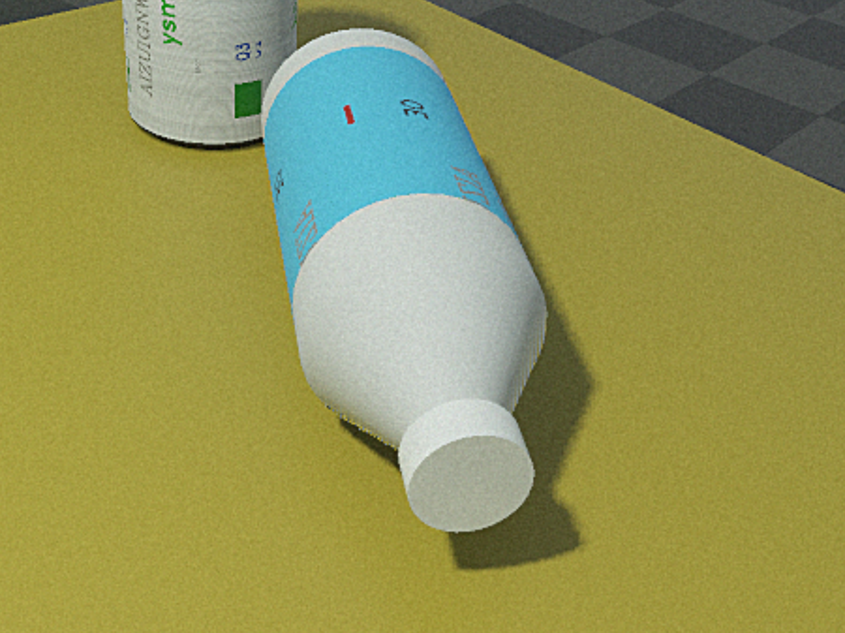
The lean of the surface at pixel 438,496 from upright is 0 degrees.
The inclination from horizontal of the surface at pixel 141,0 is 90 degrees.
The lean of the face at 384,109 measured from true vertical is 86 degrees.
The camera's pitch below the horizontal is 35 degrees.
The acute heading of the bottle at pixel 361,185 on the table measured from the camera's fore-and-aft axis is 13 degrees.
